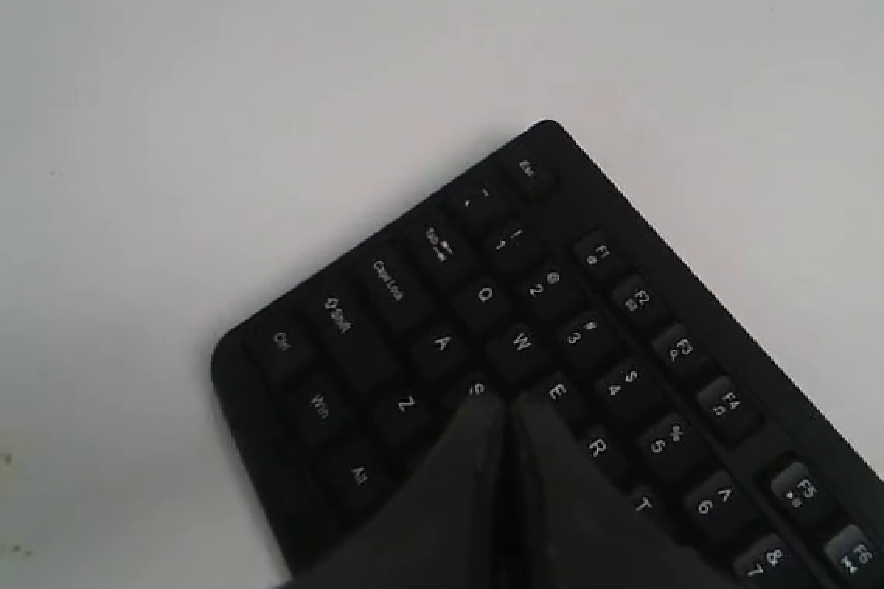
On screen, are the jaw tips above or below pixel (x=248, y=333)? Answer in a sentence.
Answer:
In the picture, the jaw tips are below pixel (x=248, y=333).
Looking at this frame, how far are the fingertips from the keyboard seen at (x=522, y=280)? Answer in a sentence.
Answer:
The keyboard is located 12.0 cm from the end effector's fingertips.
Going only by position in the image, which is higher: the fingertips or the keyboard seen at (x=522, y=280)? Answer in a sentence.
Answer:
The keyboard seen at (x=522, y=280) is higher in the image.
